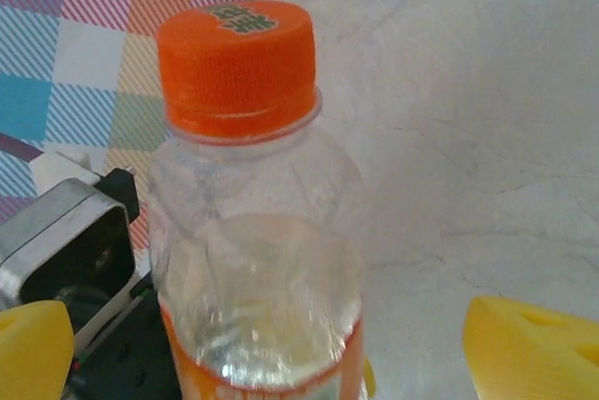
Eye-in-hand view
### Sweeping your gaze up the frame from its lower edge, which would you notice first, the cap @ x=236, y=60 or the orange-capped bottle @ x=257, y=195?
the orange-capped bottle

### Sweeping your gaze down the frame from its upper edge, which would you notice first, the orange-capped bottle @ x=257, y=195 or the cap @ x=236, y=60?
the cap

